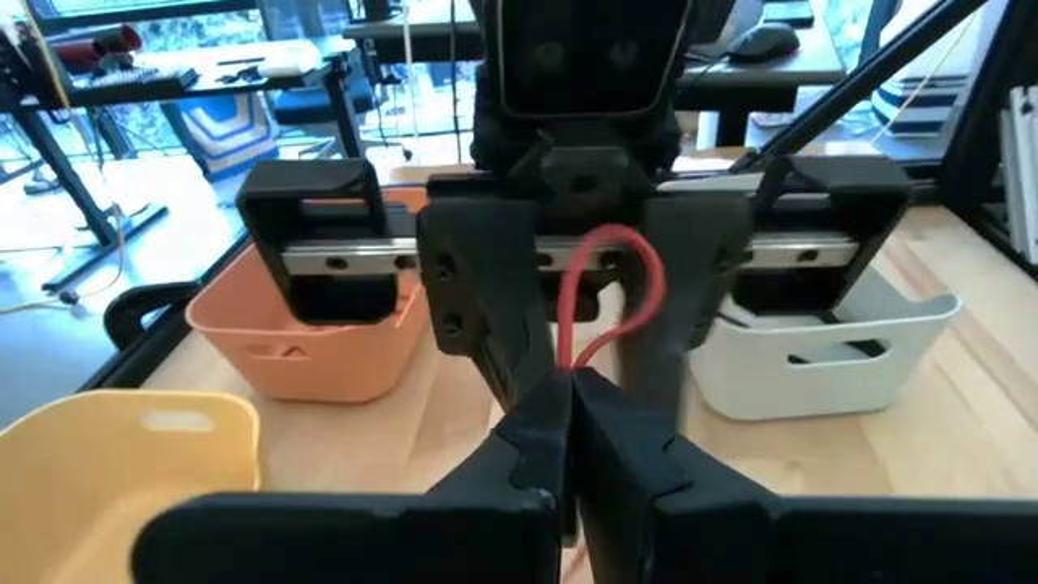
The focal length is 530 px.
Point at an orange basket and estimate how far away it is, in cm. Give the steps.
Location: (300, 362)
Edges: (187, 310), (414, 348)
Apparent span = sqrt((414 - 187)**2 + (348 - 310)**2) = 230 px
True span ~ 15.3 cm
Depth = focal length * true span / apparent span = 530 * 15.3 / 230 = 35.3 cm
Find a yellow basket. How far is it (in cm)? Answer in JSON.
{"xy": [117, 453], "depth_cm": 30.7}
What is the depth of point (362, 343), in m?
0.333
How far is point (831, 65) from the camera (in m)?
0.681
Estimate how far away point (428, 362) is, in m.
0.400
